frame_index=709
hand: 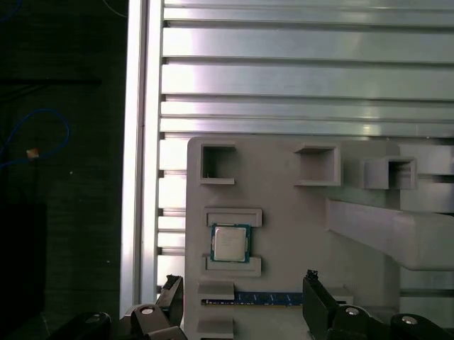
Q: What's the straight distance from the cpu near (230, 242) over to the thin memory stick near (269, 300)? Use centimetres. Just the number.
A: 6.6
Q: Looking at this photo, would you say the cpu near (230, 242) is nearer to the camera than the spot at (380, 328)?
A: no
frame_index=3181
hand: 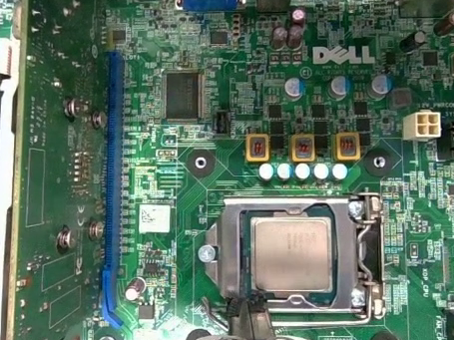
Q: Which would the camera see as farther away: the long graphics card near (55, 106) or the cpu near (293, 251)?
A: cpu
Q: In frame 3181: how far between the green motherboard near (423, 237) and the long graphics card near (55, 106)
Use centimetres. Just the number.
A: 14.8
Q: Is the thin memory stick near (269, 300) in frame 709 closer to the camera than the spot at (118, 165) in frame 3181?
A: no
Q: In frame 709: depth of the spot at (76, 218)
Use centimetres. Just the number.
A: 114.7
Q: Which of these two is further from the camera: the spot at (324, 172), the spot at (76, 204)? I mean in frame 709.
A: spot at (76, 204)
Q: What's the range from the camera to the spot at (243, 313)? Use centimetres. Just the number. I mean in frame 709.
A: 28.0
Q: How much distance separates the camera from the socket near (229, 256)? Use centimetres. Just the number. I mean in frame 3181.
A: 16.2
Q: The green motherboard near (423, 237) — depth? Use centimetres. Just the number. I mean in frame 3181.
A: 16.4
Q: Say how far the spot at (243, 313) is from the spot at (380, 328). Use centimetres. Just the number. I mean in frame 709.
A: 20.7
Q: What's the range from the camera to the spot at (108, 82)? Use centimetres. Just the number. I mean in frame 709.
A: 116.5
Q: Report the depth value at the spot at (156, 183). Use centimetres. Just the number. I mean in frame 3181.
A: 16.9
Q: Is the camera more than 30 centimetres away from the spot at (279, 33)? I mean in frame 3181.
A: no
